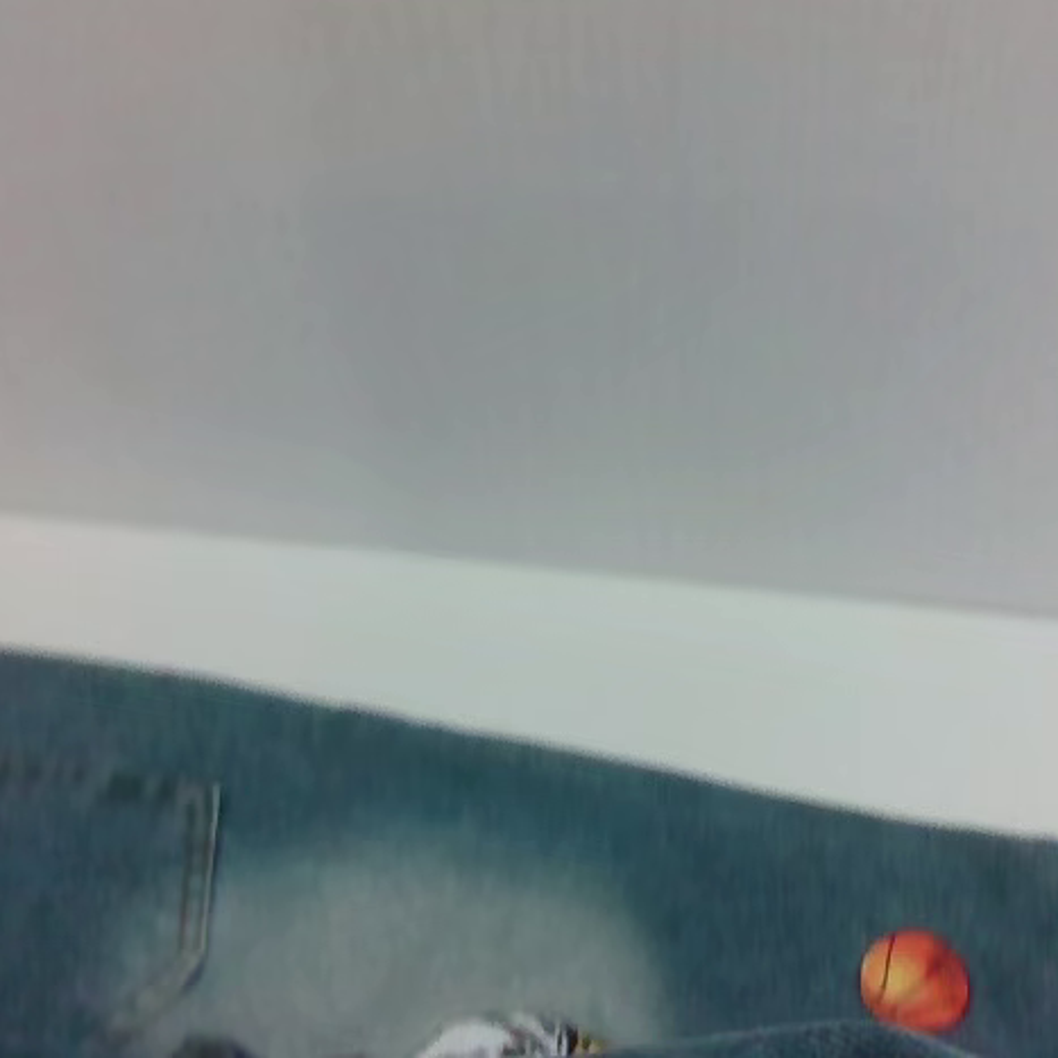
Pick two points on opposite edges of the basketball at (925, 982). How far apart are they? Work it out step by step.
Physical size: about 2.7 cm
Opposite edges: (862, 982), (968, 982)
Apparent size = 968 - 862 = 106 px
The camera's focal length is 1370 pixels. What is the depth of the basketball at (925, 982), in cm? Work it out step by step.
Distance from the camera = focal length * physical size / apparent size = 1370 * 2.7 / 106 = 34.9 cm
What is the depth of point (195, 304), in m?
0.46
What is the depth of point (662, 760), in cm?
42.8
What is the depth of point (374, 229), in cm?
42.2
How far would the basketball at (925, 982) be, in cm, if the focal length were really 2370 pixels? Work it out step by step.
Distance from the camera = focal length * physical size / apparent size = 2370 * 2.7 / 106 = 60.4 cm
